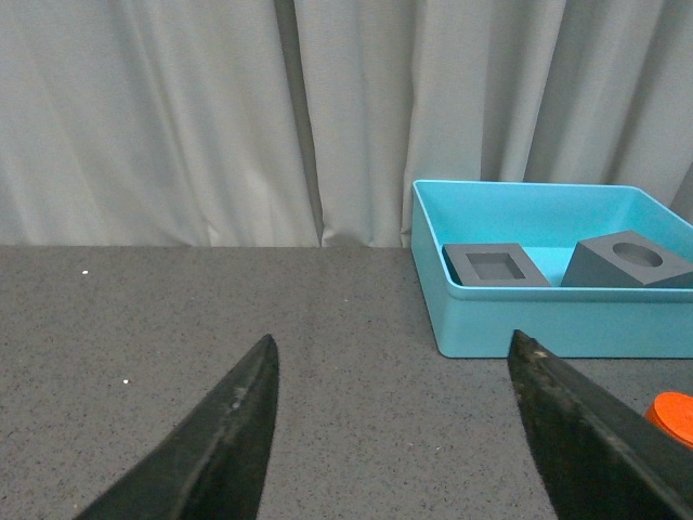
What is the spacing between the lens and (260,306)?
52.3 centimetres

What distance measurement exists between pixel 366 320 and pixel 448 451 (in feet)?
0.590

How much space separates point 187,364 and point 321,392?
142 millimetres

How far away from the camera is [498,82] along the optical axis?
20.83 inches

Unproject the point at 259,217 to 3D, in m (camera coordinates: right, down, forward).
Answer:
(-0.123, -0.070, 0.613)

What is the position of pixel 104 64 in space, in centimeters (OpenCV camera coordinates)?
(-27.5, -23.1, 48.8)

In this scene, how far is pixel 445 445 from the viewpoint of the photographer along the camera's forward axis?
1.230ft

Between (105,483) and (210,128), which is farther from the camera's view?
(210,128)

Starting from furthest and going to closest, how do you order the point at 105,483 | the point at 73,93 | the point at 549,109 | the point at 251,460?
the point at 549,109
the point at 73,93
the point at 105,483
the point at 251,460

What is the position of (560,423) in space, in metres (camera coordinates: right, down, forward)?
(0.039, 0.029, 0.079)

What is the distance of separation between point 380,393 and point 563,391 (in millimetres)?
357

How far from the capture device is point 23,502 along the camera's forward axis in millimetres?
324

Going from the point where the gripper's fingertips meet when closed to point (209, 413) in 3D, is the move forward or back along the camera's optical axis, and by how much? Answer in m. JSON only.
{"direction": "back", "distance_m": 0.030}

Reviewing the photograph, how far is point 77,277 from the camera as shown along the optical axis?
55.8cm

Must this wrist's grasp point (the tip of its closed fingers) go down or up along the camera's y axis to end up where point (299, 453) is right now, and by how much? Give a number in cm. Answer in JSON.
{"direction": "down", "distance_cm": 13.9}

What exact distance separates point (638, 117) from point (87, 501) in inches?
29.78

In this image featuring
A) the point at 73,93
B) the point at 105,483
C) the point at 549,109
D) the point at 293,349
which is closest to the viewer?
the point at 105,483

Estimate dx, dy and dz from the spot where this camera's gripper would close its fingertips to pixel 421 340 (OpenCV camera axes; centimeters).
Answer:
(7.4, 6.4, 38.1)

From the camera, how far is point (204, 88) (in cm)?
50.9

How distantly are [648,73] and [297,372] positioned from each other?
1.901ft

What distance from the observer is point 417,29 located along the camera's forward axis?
18.84 inches

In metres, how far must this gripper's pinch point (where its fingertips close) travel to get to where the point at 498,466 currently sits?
0.321

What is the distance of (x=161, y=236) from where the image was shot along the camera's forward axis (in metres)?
0.615

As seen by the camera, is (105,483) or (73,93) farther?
(73,93)

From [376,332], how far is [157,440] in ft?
0.800

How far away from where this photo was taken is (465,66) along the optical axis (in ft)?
1.623

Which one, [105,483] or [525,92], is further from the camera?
[525,92]
